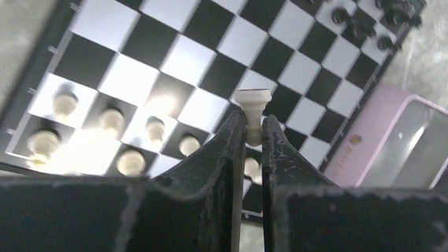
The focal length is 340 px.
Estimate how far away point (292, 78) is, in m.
0.303
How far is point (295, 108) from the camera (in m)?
0.315
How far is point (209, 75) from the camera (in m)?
0.269
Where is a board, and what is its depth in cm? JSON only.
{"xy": [174, 1], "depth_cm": 24.0}
